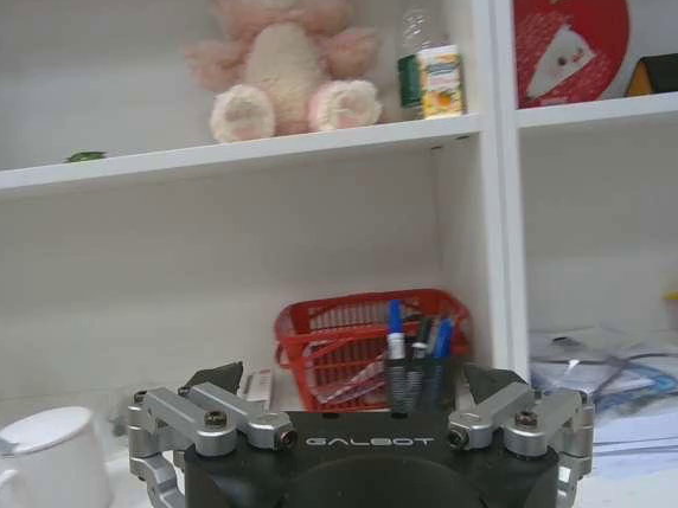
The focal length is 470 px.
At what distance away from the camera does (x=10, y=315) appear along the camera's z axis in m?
0.741

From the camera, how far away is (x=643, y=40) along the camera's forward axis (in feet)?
2.260

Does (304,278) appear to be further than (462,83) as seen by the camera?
Yes

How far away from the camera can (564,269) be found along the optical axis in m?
0.743

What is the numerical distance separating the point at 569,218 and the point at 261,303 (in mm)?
503

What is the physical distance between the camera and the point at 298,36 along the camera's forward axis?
0.583 metres

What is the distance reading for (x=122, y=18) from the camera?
2.226ft

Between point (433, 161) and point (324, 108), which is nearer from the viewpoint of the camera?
point (324, 108)

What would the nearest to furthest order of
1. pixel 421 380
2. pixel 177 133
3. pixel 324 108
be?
pixel 421 380, pixel 324 108, pixel 177 133

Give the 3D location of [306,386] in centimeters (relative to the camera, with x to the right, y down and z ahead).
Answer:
(-4.2, 17.0, 58.7)

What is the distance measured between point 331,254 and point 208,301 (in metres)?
0.211

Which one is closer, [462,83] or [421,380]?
[421,380]

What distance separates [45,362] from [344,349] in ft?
1.739

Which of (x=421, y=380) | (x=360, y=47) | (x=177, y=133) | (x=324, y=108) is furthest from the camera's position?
(x=177, y=133)

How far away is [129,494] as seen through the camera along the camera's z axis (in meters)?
0.468

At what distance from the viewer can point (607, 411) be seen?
49.5cm

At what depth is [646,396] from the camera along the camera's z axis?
51.7cm

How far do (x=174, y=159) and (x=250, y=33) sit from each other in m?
0.229

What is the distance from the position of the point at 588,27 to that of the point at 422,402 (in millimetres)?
529

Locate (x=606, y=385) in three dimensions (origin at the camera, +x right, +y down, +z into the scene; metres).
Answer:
(0.300, 0.148, 0.520)

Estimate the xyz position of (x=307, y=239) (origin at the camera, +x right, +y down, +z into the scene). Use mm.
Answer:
(-49, -22, 725)

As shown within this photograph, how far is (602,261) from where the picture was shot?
74.1 centimetres

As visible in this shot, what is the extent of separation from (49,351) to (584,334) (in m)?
0.861
